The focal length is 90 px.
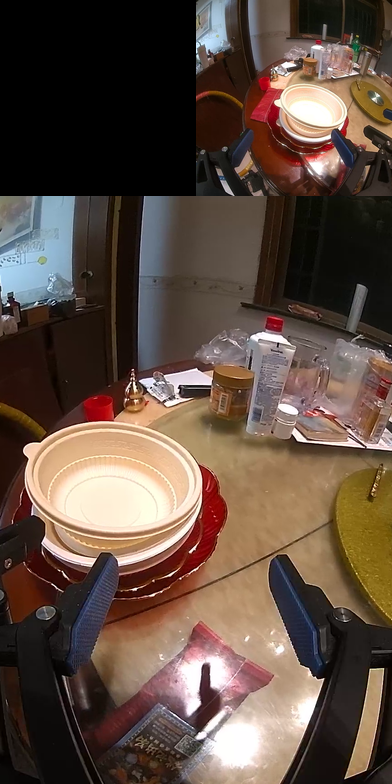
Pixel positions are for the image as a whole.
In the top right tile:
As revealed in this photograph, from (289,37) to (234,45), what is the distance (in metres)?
0.90

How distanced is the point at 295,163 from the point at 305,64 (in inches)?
15.71

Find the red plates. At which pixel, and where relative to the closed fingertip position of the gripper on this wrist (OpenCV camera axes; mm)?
[278,136], offset (-28, 34, 42)

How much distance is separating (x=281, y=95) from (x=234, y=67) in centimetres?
120.6

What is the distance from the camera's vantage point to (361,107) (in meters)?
0.31

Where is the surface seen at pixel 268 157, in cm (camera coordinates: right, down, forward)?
(-6.6, 15.4, 20.0)

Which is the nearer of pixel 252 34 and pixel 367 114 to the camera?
pixel 367 114

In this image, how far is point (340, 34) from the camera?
122.2cm

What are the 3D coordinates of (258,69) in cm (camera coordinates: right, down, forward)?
(-75.1, -61.3, 178.6)

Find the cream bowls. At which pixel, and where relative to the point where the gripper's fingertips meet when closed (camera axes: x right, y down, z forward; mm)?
(314, 108), offset (52, -14, 96)

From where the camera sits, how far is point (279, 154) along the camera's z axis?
20.8cm

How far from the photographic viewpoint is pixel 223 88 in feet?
2.69

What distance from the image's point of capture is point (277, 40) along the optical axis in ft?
4.57

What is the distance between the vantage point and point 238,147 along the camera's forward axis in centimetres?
6.5

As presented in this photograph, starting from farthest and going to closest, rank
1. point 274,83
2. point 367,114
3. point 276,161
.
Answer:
point 274,83
point 367,114
point 276,161

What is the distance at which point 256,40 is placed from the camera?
1.38m

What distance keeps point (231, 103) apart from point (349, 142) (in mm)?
1103

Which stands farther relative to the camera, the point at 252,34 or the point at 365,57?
the point at 252,34

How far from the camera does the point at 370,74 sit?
22.35 inches
